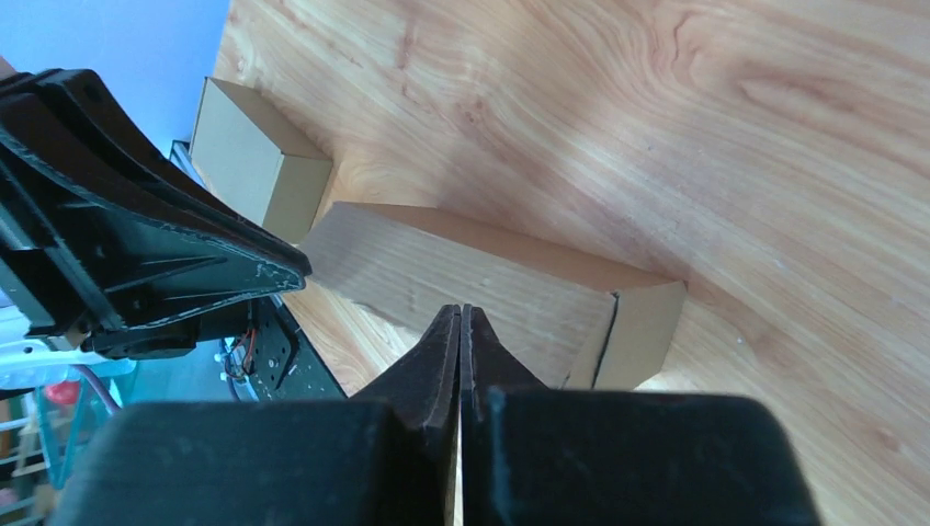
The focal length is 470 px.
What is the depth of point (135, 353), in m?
0.412
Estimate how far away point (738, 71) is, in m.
0.222
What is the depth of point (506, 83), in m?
0.307
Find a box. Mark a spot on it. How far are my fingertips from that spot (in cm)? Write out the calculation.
Where the fingertips would meet: at (441, 317), depth: about 14.9 cm
Box: at (582, 311), depth: about 17.3 cm
Forward = object depth - fingertip depth = 17.3 - 14.9 = 2.4 cm
Right of the fingertips: about 5.1 cm
Down from the fingertips: about 0.1 cm
Distance = sqrt(forward^2 + right^2 + down^2) = sqrt(2.4^2 + 5.1^2 + 0.1^2) = 5.6 cm
